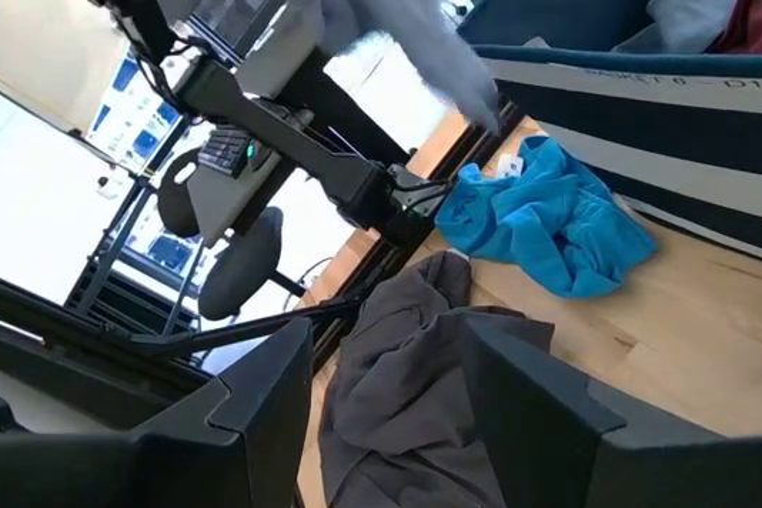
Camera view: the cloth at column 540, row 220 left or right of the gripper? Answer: Right.
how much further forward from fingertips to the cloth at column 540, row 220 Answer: 36.0 cm forward.
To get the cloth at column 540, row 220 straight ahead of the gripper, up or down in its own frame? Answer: Down.
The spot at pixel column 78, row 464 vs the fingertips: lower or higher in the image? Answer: Lower.
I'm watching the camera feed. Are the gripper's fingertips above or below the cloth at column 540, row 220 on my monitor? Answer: Below.
